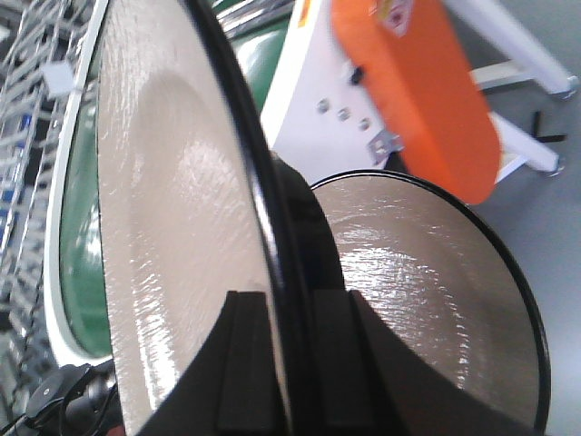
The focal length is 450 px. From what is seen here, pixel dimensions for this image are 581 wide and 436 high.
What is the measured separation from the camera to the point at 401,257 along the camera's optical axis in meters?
0.287

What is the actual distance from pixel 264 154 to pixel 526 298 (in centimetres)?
19.7

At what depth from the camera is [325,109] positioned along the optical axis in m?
0.685

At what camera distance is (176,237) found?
0.718 feet

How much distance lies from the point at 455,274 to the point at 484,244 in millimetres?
26

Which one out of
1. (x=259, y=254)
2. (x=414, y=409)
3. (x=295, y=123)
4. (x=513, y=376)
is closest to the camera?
(x=414, y=409)

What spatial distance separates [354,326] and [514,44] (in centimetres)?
103.1

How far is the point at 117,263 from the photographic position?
25.7cm

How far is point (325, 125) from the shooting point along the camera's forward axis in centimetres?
67.9

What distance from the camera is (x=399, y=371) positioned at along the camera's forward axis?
0.270 feet

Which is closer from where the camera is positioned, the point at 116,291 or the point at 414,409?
the point at 414,409

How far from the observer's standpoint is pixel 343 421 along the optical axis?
0.247 ft

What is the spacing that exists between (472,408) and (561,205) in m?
1.268

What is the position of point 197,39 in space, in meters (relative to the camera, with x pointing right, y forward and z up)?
(-0.026, 0.125, 0.046)

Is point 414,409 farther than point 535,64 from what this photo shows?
No

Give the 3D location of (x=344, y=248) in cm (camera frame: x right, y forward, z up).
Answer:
(3.5, 30.1, -3.0)

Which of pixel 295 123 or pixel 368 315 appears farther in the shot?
pixel 295 123

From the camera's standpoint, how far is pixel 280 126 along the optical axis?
0.680m

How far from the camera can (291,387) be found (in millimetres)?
91

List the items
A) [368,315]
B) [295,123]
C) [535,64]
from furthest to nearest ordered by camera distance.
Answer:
[535,64]
[295,123]
[368,315]

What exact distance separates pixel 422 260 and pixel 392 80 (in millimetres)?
446

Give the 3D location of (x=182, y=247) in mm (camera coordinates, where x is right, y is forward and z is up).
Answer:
(-53, 216, -21)

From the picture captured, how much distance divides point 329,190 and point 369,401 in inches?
9.00
